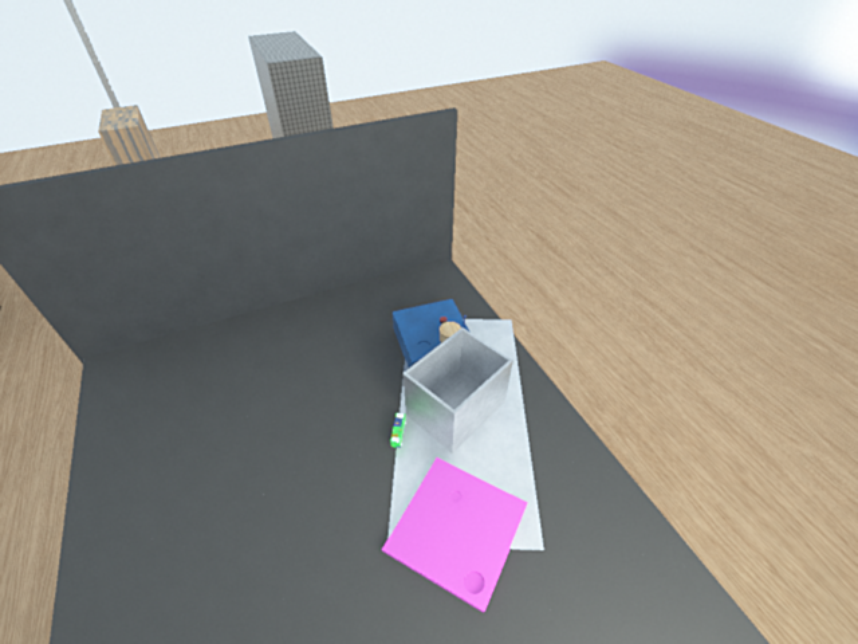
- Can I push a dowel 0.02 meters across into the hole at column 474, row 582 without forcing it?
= yes
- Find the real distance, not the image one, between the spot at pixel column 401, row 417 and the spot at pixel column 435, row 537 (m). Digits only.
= 0.27
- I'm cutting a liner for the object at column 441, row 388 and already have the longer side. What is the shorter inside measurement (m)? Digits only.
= 0.14
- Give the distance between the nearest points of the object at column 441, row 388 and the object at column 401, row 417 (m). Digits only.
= 0.01
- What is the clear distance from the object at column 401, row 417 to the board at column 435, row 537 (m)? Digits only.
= 0.08
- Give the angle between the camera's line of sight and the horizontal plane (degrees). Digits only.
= 44
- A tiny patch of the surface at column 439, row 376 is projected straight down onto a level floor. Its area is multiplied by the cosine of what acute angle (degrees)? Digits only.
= 90
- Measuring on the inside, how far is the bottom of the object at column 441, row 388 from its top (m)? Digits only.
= 0.15
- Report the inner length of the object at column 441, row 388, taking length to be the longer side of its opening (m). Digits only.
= 0.18
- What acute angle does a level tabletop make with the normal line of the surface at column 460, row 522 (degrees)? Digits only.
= 90
